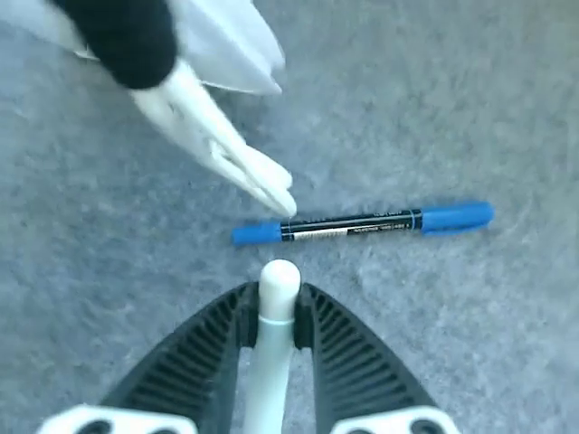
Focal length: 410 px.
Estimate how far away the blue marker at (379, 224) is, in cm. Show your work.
Physical span ~ 14.3 cm
Edge pixels: (232, 240), (494, 213)
Apparent span = sqrt((494 - 232)**2 + (240 - 213)**2) = 263 px
Distance from the camera = focal length * physical span / apparent span = 410 * 14.3 / 263 = 22.3 cm
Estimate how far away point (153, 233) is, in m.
0.22
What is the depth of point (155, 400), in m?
0.08
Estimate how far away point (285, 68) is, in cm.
24.1
